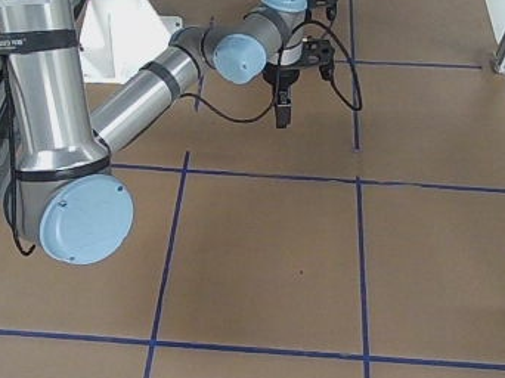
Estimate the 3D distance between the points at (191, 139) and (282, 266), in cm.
39.9
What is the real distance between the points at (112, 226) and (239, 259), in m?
0.47
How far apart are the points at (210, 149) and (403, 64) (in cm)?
58.6
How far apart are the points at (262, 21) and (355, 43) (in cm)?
70.1
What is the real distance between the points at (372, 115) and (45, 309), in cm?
86.8
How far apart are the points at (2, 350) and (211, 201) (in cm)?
50.2
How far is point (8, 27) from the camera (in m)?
0.61
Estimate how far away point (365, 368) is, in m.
1.00
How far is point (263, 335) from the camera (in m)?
1.03
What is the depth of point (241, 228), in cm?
116.5
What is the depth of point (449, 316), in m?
1.05
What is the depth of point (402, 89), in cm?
140.6
